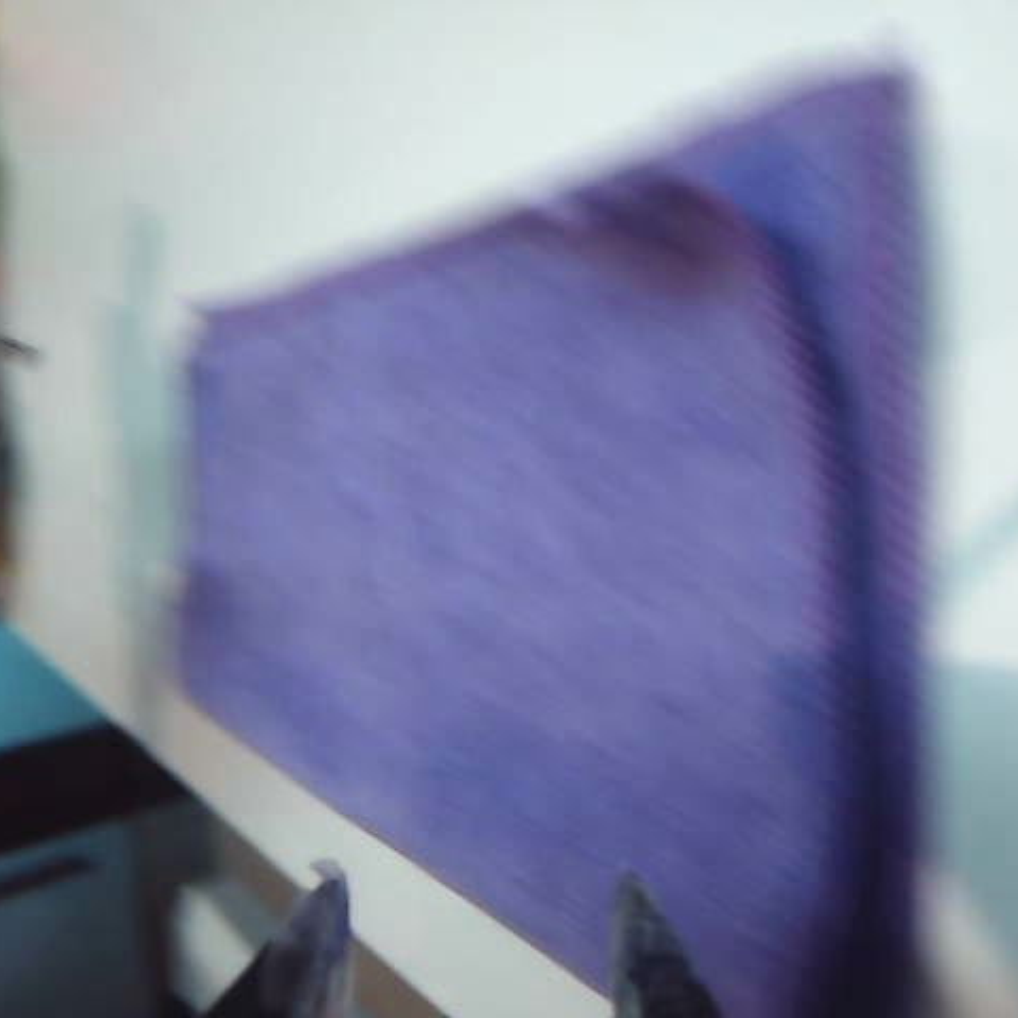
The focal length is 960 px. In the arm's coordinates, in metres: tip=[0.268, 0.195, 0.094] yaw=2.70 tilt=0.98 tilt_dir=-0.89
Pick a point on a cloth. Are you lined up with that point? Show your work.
Cloth: pixel (565, 533)
Going straight down, the gripper lands at: (876, 739)
Offset right in the image ≈ -0.071 m
Offset up in the image ≈ 0.015 m
Image right, in the arm's axes = (cos(yaw), sin(yaw)) = (cos(2.70), sin(2.70)) = (-0.904, 0.427)
Image up, in the arm's axes = (-sin(yaw), cos(yaw)) = (-0.427, -0.904)
Move = offset right * image right + offset up * image up = -0.071 * (-0.904, 0.427) + 0.015 * (-0.427, -0.904) = (0.058, -0.044) m
Target = tip + move = (0.268, 0.195) + (0.058, -0.044) = (0.326, 0.151) m
Length of the move = sqrt(0.058^2 + (-0.044)^2) = 0.073 m
Lined up (within 0.02 m)? 0.073 >= 0.02, so no
